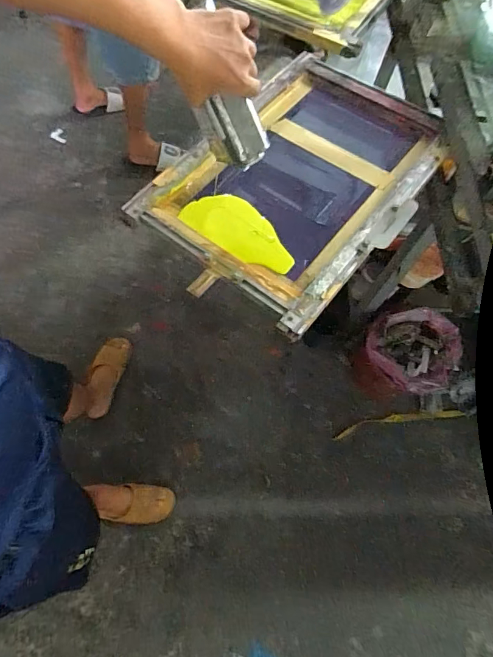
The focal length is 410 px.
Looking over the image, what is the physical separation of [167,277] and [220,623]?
1.11 metres

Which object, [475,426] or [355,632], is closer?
[355,632]

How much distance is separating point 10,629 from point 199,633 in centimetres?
49.6

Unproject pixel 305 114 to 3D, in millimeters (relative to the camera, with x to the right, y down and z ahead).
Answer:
(126, -460, 879)

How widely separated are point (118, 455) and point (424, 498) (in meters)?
0.99

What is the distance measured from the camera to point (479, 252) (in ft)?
2.25

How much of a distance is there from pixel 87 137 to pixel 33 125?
257 millimetres

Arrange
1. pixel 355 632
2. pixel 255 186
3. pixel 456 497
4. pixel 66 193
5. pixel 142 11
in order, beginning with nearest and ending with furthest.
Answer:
pixel 142 11 < pixel 255 186 < pixel 355 632 < pixel 456 497 < pixel 66 193

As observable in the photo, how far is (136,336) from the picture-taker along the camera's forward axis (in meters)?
1.44

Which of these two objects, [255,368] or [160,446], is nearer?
[160,446]

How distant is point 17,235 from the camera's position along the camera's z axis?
5.099 feet

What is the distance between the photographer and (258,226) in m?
0.75

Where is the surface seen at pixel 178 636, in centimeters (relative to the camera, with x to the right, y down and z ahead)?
(-18.8, 84.5, 112.2)

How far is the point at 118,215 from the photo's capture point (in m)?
1.63

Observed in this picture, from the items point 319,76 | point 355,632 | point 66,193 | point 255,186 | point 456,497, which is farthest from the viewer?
point 66,193

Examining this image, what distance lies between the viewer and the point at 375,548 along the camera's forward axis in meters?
1.29

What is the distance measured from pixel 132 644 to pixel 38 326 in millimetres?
988

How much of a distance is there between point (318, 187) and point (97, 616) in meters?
1.22

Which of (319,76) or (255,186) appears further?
(319,76)

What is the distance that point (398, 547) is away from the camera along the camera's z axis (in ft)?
4.22

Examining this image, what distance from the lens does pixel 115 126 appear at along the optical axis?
174.7cm

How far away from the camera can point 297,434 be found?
1.37 meters

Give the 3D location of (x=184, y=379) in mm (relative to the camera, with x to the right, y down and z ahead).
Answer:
(-216, 178, 1412)
